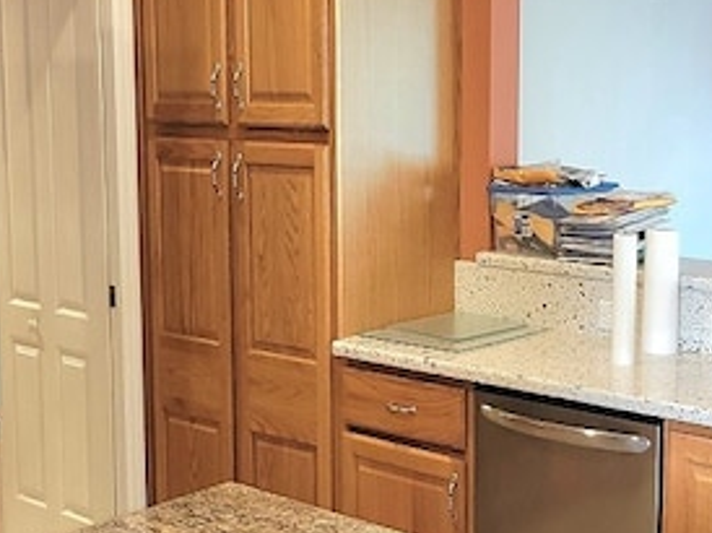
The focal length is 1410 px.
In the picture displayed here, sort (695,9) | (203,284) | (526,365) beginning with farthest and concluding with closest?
1. (695,9)
2. (203,284)
3. (526,365)

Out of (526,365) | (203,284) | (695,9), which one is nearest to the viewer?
(526,365)

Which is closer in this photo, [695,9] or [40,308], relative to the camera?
[40,308]

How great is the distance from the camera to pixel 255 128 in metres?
3.58

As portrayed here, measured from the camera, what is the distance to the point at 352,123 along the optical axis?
11.3 feet

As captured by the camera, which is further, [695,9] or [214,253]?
[695,9]

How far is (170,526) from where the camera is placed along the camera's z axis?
2004mm

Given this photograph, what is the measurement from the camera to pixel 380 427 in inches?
134

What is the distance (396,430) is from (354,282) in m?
0.39

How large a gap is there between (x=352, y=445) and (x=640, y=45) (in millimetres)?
2578

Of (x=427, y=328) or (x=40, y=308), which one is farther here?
(x=40, y=308)

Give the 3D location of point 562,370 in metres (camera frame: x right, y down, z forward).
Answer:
(0.46, 0.23, 3.13)

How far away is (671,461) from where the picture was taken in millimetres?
2786

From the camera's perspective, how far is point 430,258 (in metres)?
3.73

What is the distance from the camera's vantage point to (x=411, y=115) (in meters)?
3.62

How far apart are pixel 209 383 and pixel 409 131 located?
86 cm

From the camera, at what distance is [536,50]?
15.9 feet

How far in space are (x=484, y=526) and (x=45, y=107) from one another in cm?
182

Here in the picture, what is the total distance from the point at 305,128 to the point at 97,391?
1.07 meters

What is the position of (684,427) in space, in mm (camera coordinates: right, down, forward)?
(657, 321, 2761)

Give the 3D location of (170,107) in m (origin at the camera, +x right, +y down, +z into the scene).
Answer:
(-0.48, -0.41, 3.78)

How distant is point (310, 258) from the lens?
349 centimetres

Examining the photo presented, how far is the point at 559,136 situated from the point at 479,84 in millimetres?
1401
